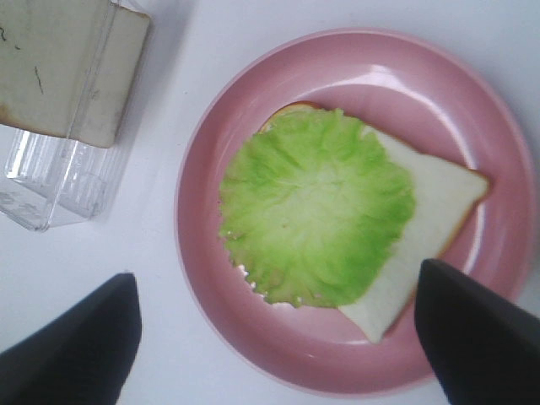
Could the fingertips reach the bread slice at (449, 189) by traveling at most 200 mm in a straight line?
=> yes
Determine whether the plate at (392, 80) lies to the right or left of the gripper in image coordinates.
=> right
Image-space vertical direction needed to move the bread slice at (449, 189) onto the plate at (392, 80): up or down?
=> up
